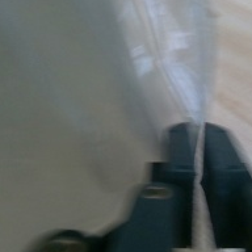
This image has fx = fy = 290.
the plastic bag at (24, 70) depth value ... 203mm
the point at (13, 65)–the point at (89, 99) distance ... 63mm
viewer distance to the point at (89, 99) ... 183mm
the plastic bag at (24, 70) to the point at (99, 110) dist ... 64mm
